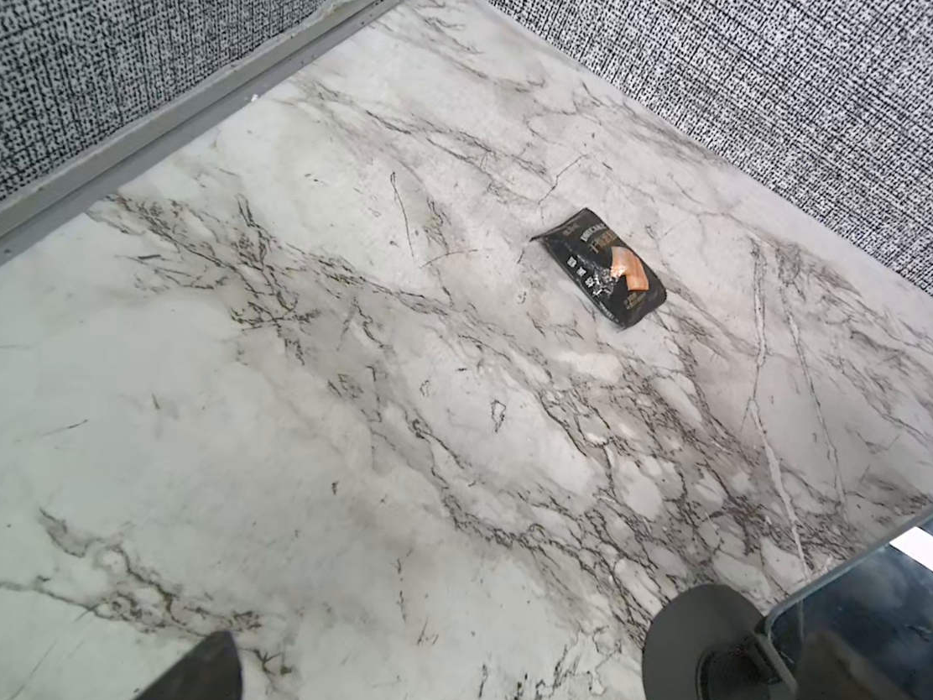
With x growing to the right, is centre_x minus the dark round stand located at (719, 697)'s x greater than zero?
no
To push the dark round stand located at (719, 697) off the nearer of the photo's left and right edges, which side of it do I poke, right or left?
left
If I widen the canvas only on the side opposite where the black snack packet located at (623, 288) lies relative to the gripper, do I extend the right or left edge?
left
